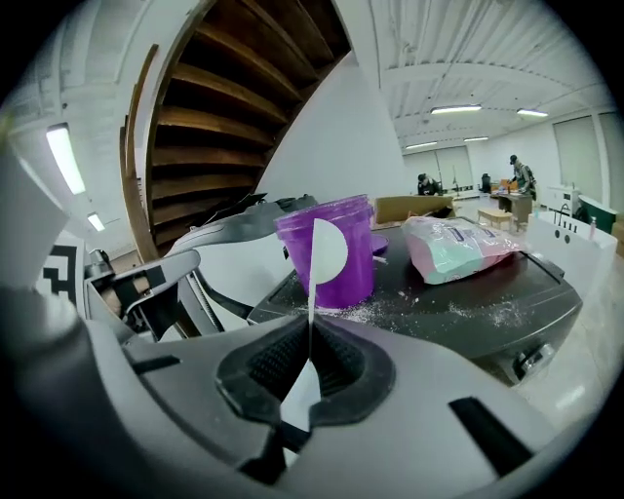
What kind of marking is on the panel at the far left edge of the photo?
A black-and-white blocky pattern
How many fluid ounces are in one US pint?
There are 16 US fluid ounces in one US pint.
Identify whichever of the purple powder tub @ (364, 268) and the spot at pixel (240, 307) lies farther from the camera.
the spot at pixel (240, 307)
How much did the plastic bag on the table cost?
Can't tell from the photo
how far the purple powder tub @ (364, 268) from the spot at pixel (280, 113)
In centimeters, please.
162.9 centimeters
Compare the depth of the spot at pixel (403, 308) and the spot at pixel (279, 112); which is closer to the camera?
the spot at pixel (403, 308)
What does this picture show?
A fisheye view from a gripper holding a white scoop-like object in front of a purple tub and a pink and white bag on a dark, powder-sprinkled surface, in a bright room with a wooden staircase.
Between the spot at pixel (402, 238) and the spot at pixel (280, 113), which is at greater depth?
the spot at pixel (280, 113)
